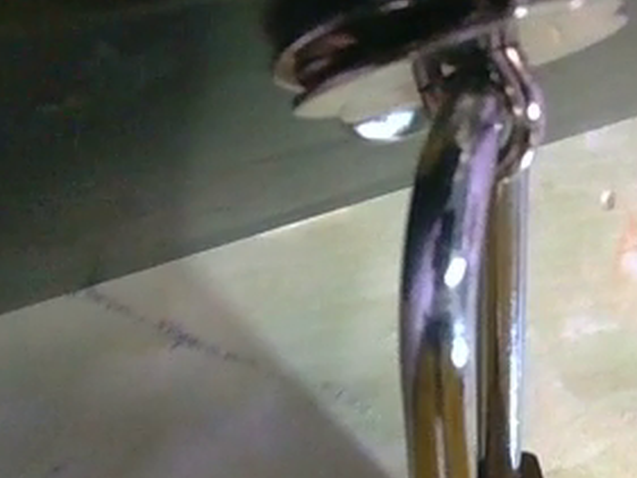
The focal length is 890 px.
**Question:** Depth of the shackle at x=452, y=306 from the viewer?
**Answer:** 5.6 cm

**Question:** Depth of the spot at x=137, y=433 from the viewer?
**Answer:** 9.9 cm

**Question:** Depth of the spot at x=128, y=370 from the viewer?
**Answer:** 10.0 cm

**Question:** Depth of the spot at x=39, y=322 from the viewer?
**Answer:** 9.9 cm

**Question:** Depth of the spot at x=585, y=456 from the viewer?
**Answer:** 11.4 cm

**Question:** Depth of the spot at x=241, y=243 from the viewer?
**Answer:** 10.8 cm

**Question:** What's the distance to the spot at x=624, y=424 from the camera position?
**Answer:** 11.7 cm

